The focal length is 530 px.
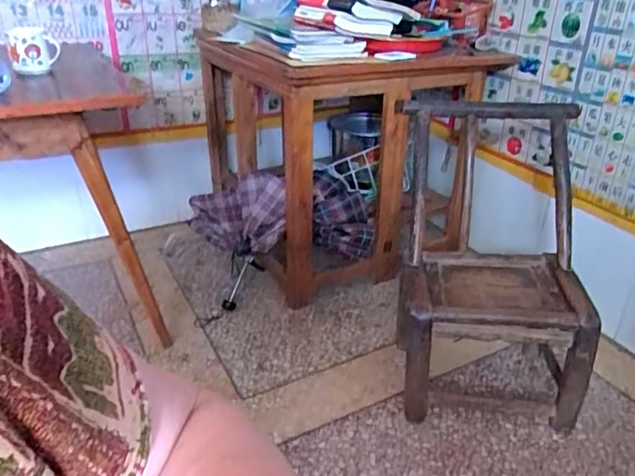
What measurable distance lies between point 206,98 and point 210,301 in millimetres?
734

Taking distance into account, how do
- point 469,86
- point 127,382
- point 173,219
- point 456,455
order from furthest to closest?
point 173,219 > point 469,86 > point 456,455 > point 127,382

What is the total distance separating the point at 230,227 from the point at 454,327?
0.728 m

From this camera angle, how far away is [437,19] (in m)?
1.466

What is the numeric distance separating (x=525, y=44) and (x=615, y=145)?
35.7cm

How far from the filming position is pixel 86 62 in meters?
1.687

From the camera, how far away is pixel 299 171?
1.415m

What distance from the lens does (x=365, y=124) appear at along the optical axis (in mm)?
1894

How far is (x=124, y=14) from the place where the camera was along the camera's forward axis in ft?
5.522

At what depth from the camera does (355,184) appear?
1.774 meters

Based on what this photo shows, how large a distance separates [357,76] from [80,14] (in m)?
0.933

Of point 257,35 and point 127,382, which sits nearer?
point 127,382

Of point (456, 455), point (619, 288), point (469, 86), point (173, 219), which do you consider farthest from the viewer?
point (173, 219)

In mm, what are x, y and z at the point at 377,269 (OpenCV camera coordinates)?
(182, 96, 1588)

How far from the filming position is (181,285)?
1.670 meters

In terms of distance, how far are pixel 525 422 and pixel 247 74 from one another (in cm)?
108.4

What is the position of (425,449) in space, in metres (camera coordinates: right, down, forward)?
(0.225, 0.441, 1.091)

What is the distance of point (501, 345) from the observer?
1.363 m

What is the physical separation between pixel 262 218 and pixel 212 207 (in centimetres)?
17.6

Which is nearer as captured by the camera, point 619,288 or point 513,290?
point 513,290

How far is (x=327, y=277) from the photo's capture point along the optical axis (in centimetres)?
159.5

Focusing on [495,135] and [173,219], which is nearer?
[495,135]

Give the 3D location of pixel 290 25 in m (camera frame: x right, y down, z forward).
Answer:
(-0.071, -0.577, 1.447)
